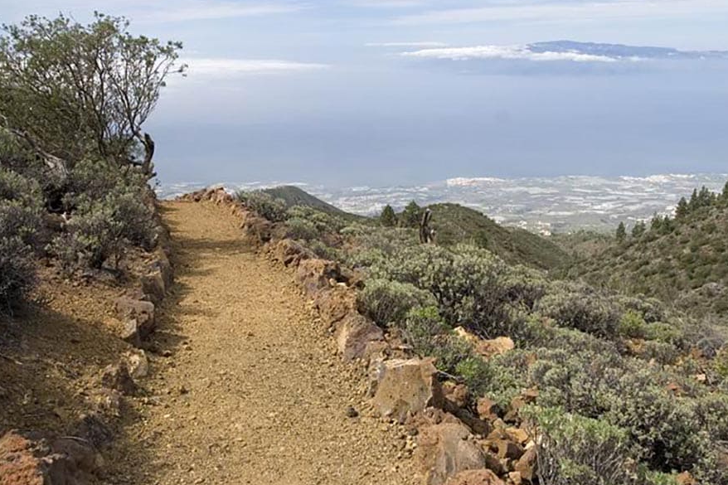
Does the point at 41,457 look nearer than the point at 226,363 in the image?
Yes

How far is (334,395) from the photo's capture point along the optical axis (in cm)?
595

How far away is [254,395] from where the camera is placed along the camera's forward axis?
19.3 ft

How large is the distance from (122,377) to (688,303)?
28575mm

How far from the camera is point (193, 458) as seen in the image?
4.75 m

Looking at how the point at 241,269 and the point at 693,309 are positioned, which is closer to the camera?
the point at 241,269

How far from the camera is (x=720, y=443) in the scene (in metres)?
6.49

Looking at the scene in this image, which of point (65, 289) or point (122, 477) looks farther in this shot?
point (65, 289)

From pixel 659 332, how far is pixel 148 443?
9708 mm

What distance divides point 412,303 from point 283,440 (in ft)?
9.68

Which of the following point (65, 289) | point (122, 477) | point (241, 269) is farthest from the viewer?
point (241, 269)

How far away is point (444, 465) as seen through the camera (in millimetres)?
4576

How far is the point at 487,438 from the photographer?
507 centimetres

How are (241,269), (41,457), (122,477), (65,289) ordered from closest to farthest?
(41,457) → (122,477) → (65,289) → (241,269)

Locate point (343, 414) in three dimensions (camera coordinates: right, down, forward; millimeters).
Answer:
(-165, 1407, 5595)

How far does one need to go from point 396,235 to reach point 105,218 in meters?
10.6

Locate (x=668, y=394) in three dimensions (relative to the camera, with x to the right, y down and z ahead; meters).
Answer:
(2.87, 1.43, 6.41)

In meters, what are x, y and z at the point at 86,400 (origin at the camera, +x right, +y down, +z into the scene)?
(-2.10, 1.19, 5.20)

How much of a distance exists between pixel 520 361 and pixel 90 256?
516cm

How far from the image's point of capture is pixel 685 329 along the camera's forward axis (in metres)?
13.0

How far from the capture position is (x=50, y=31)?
15.2 m

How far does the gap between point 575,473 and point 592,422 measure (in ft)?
1.79

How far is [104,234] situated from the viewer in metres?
8.75
